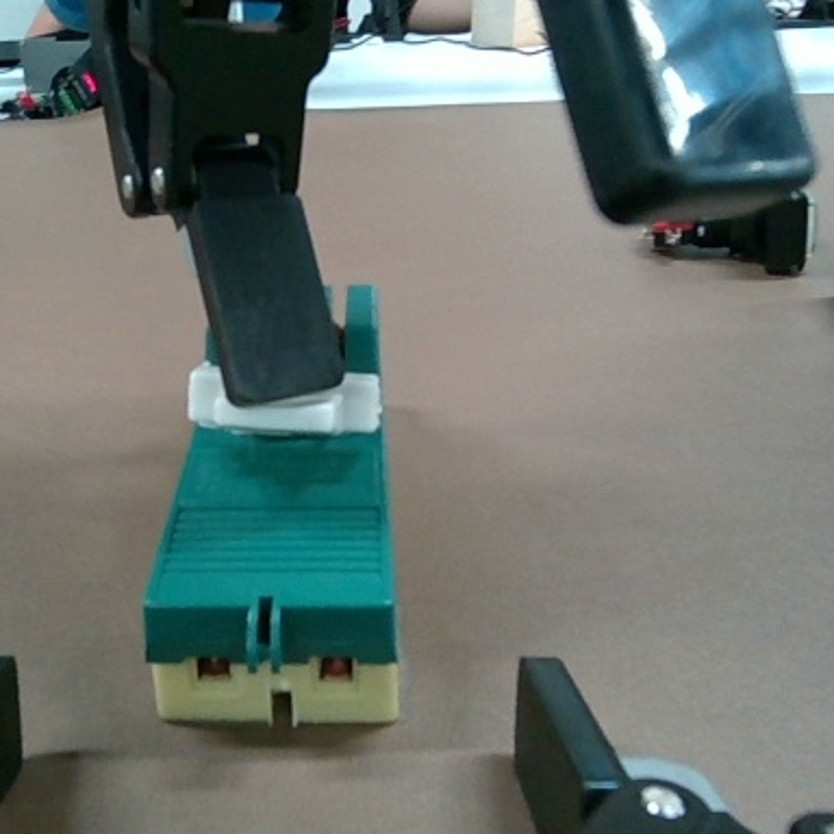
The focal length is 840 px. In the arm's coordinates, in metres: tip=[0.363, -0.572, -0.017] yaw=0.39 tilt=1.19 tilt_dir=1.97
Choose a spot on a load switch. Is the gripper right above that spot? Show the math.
Load switch: at (270, 550)
Where the gripper would land: (266, 707)
Gap right in the picture ≈ 0.002 m
Gap up in the picture ≈ 0.006 m
Picture right, in the arm's axes = (cos(yaw), sin(yaw)) = (cos(0.39), sin(0.39)) = (0.925, 0.380)
Picture up, in the arm's axes = (-sin(yaw), cos(yaw)) = (-0.380, 0.925)
Move = gap right × picture right + gap up × picture up = 0.002 × (0.925, 0.380) + 0.006 × (-0.380, 0.925) = (0.000, 0.006) m
Goal = tip + move = (0.363, -0.572) + (0.000, 0.006) = (0.363, -0.566) m
Distance to move = √(0.000² + 0.006²) = 0.006 m
Lined up (within 0.02 m)? 0.006 < 0.02, so yes
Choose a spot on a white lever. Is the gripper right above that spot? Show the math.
White lever: at (281, 407)
Where the gripper would land: (266, 707)
Gap right in the picture ≈ 0.005 m
Gap up in the picture ≈ 0.028 m
Picture right, in the arm's axes = (cos(yaw), sin(yaw)) = (cos(0.39), sin(0.39)) = (0.925, 0.380)
Picture up, in the arm's axes = (-sin(yaw), cos(yaw)) = (-0.380, 0.925)
Move = gap right × picture right + gap up × picture up = 0.005 × (0.925, 0.380) + 0.028 × (-0.380, 0.925) = (-0.006, 0.028) m
Goal = tip + move = (0.363, -0.572) + (-0.006, 0.028) = (0.357, -0.544) m
Distance to move = √((-0.006)² + 0.028²) = 0.029 m
Lined up (within 0.02 m)? 0.029 ≥ 0.02, so no
